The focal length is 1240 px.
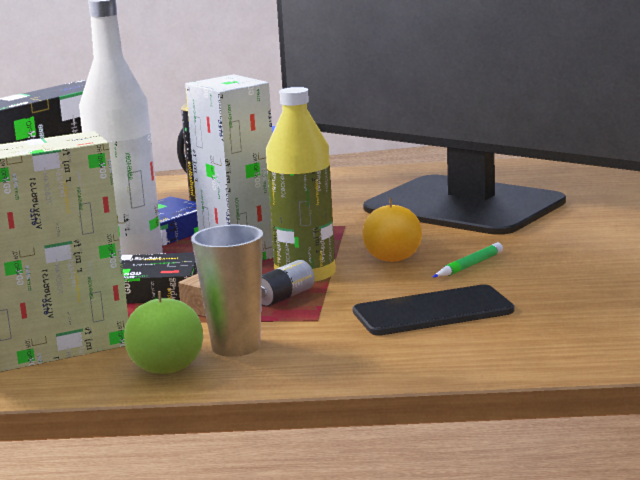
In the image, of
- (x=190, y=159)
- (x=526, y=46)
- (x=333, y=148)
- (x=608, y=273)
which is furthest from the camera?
(x=333, y=148)

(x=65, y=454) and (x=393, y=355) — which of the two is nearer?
(x=393, y=355)

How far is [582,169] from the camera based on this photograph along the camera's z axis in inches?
67.45

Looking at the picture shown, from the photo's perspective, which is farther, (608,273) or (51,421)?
(608,273)

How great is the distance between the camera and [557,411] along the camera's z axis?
1.07 metres

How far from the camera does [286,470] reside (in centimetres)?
238.3

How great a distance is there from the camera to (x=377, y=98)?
161.0 centimetres

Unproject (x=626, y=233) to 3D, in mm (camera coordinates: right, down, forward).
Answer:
(357, -8, 1442)

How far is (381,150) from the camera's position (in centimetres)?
470.2

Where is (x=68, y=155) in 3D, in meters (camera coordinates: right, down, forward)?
(-0.229, -0.077, 1.129)

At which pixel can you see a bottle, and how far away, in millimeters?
(300, 188), 1309 millimeters

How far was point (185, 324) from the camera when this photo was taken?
1.11 meters

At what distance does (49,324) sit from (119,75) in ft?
1.08

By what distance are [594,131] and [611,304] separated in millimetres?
275

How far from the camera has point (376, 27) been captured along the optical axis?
5.183ft

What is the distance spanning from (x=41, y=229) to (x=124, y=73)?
29.3 centimetres

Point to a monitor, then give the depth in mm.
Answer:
(472, 91), 1519 mm

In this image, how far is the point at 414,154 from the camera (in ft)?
15.15

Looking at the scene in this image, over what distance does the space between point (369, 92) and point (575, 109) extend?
29.4cm
